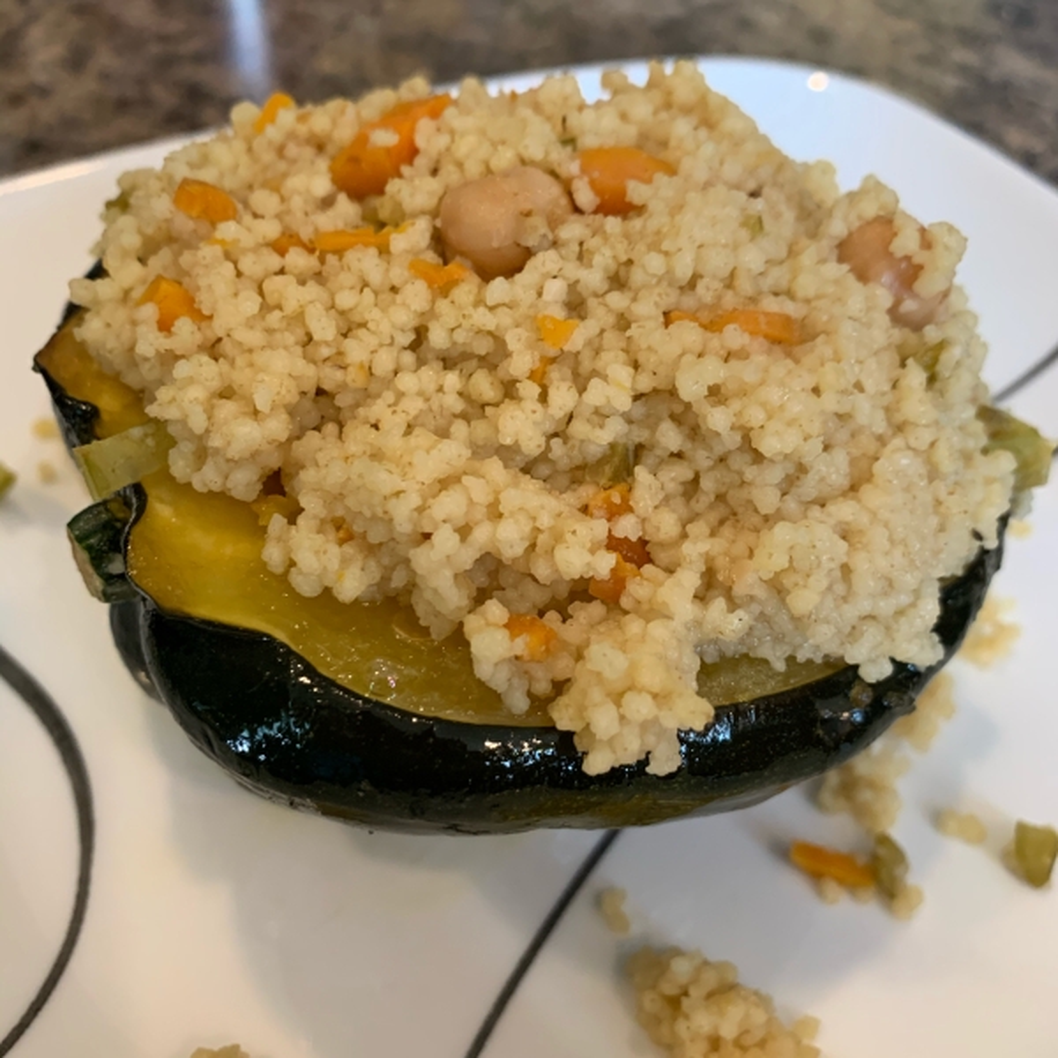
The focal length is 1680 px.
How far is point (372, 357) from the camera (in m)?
0.18
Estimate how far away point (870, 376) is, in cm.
18.7
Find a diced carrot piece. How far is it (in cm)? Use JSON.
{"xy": [746, 323], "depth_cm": 18.5}
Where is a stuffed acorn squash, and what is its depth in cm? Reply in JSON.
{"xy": [531, 452], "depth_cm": 18.0}
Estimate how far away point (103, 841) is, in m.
0.21
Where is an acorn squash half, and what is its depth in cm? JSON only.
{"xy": [402, 683], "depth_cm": 18.4}
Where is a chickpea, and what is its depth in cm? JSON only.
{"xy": [501, 219], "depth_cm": 18.8}
